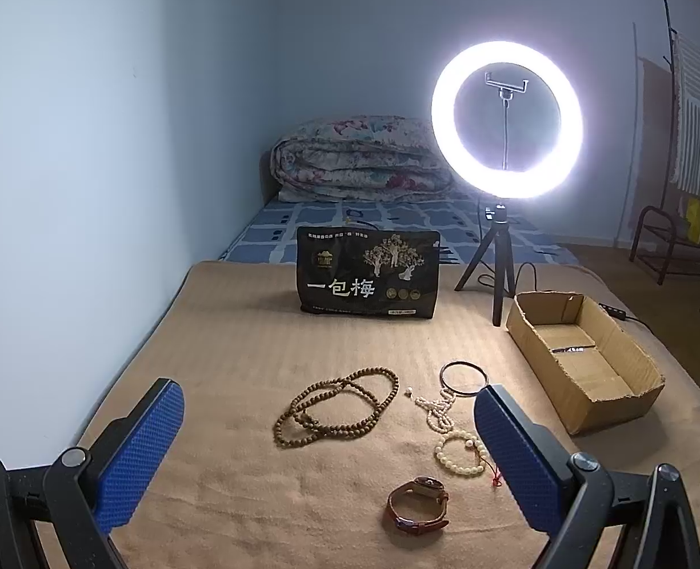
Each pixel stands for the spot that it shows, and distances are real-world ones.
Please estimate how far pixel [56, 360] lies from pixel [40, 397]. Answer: 54 mm
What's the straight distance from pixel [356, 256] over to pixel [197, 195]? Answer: 413 mm
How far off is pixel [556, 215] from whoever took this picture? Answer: 1841 mm
